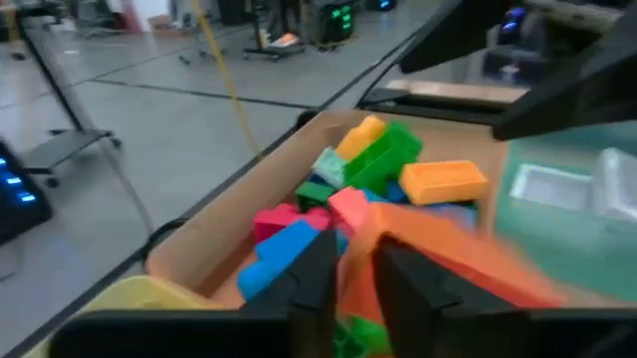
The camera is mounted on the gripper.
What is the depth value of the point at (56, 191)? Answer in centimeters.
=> 200.8 cm
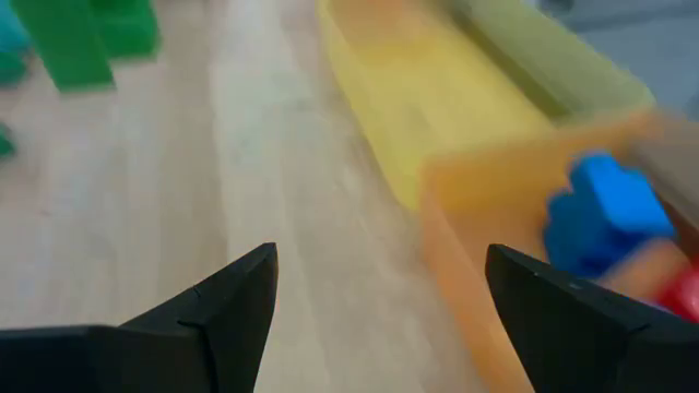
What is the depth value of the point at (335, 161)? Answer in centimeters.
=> 29.6 cm
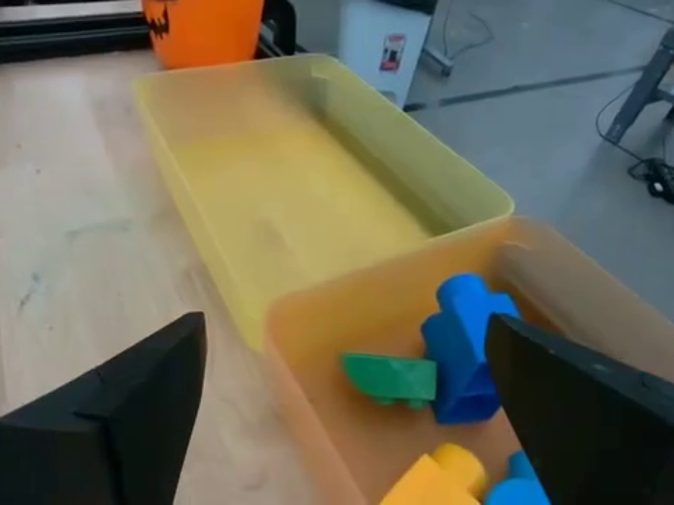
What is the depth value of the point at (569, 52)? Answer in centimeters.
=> 327.2 cm
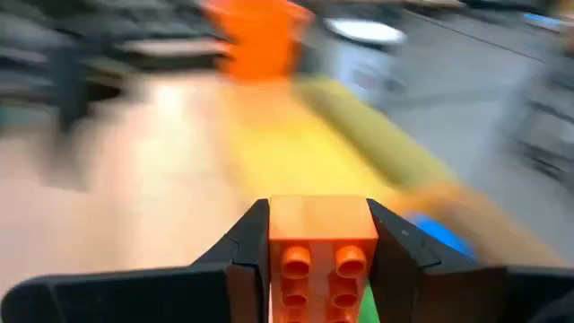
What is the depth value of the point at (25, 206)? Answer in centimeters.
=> 29.1 cm
